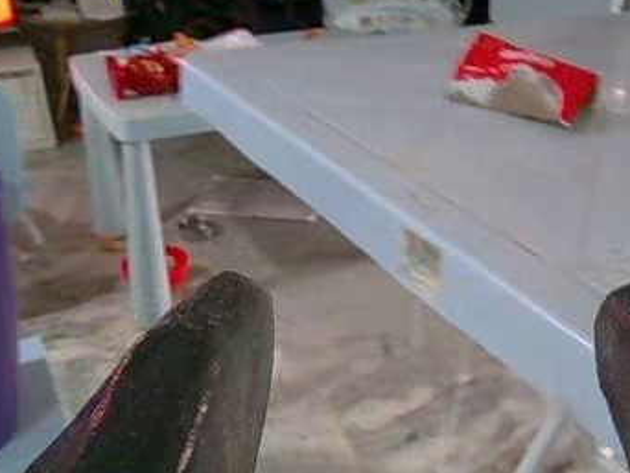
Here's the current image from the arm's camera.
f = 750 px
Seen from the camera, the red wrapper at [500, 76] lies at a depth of 549 mm.
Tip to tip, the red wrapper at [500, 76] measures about 104 mm.
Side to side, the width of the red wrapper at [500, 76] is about 47 mm.
